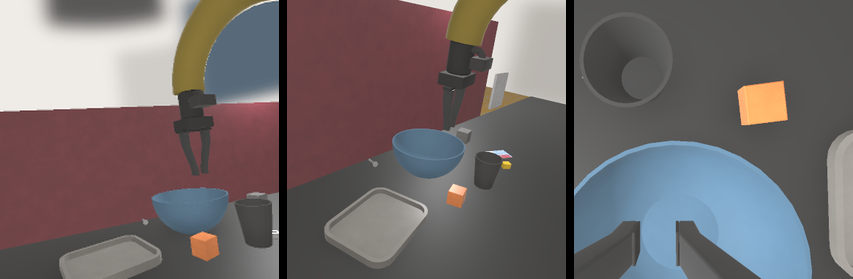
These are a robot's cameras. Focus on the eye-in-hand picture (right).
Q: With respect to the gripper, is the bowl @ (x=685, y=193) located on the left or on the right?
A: Right, I think.
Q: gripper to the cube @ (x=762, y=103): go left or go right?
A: Pretty sure it's right.
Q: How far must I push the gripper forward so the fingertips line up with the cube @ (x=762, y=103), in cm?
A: Roughly 9.7 centimetres.
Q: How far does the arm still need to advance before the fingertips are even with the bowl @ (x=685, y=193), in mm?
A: That'd be 133 millimetres.
